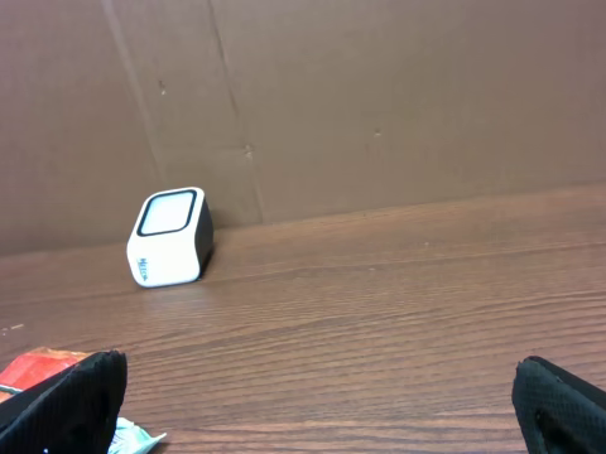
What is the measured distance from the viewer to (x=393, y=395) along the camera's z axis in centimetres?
31.1

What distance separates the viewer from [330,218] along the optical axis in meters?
0.631

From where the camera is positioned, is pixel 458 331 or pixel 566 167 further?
pixel 566 167

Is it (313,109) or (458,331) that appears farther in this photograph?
(313,109)

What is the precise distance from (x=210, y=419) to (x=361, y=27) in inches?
19.05

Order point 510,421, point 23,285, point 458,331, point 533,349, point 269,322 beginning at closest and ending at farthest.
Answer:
point 510,421 → point 533,349 → point 458,331 → point 269,322 → point 23,285

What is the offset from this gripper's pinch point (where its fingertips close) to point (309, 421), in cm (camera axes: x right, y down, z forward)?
(0.2, 11.1, 21.0)

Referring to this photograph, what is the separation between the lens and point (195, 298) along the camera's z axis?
495mm

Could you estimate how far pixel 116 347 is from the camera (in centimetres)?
43.6

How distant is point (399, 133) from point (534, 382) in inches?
20.97

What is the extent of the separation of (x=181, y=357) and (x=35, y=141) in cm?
46.9

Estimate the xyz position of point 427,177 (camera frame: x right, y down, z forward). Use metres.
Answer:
(0.187, -0.075, 0.605)

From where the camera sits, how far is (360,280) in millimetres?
463

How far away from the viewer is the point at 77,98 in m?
0.613

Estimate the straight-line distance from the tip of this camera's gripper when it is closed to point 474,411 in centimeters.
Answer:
24.2

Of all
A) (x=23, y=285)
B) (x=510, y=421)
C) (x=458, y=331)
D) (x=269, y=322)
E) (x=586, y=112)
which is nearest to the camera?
(x=510, y=421)

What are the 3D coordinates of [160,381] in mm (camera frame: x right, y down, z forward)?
(-128, 140, 375)

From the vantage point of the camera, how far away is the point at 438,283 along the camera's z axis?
1.408ft

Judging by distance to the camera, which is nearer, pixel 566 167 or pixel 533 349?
pixel 533 349

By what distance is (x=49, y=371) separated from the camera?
36.5 centimetres

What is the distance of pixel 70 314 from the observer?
514 millimetres

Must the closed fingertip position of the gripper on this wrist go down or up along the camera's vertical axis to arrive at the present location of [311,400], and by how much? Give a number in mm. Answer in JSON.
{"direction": "down", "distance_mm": 102}

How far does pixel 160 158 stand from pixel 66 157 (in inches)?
6.12

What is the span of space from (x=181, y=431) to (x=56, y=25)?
56.0 cm

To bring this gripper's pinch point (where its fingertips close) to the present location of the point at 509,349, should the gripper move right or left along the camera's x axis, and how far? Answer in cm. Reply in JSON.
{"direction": "right", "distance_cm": 16.6}

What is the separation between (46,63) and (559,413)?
71.9 cm

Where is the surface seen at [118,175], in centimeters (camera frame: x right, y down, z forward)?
(-29.3, -8.2, 66.2)
